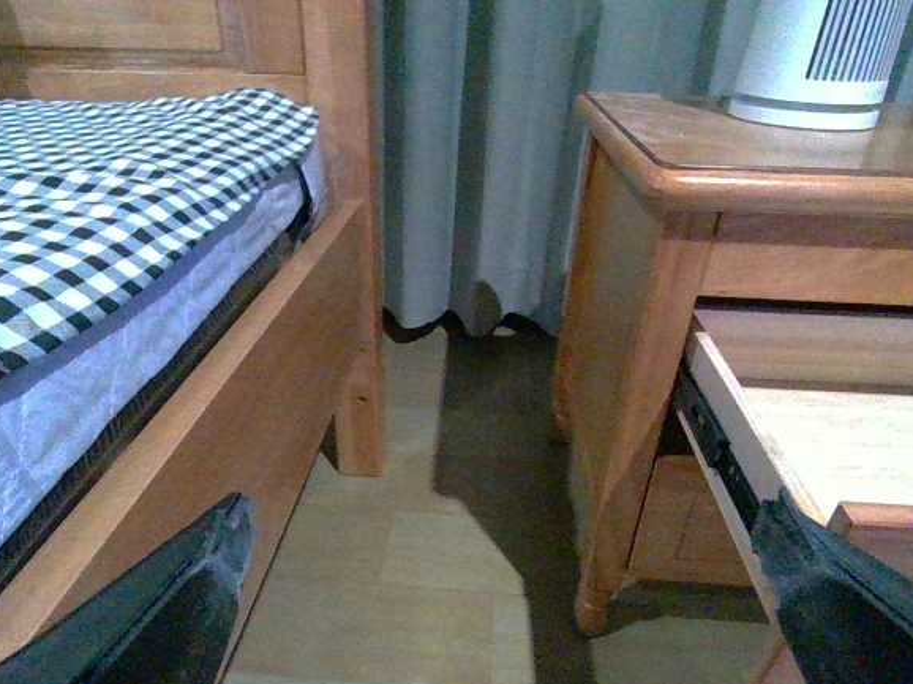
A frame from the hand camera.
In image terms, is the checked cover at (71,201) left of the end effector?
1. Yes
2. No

1

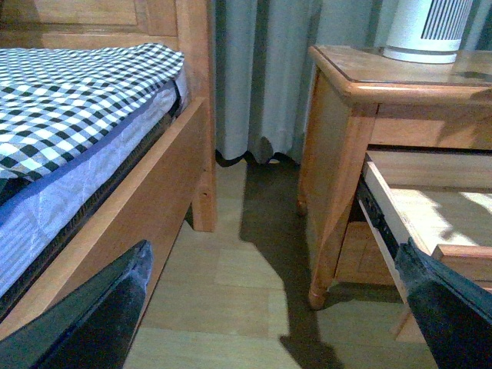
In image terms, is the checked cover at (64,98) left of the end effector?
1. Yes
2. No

1

